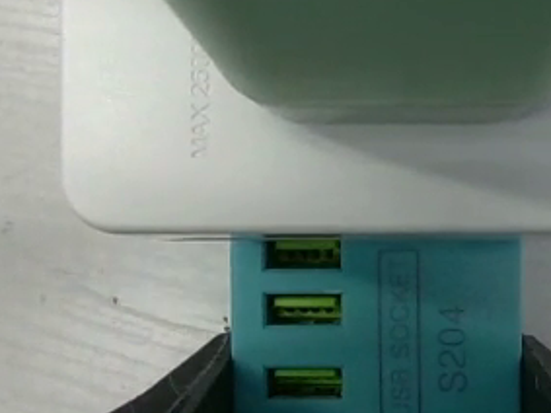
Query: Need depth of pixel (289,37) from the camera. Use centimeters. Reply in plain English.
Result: The camera sees pixel (289,37) at a depth of 6.2 centimeters.
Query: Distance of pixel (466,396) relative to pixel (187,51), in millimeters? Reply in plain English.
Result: The segment joining pixel (187,51) and pixel (466,396) has a length of 69 millimeters.
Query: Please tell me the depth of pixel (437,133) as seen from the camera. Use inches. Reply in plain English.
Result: The z-distance from the camera to pixel (437,133) is 3.5 inches.
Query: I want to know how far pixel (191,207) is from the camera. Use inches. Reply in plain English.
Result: Pixel (191,207) lies at roughly 3.8 inches from the camera.
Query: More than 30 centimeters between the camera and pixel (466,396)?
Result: no
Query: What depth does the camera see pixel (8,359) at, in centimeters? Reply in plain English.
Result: Pixel (8,359) has a depth from the camera of 19.1 centimeters.
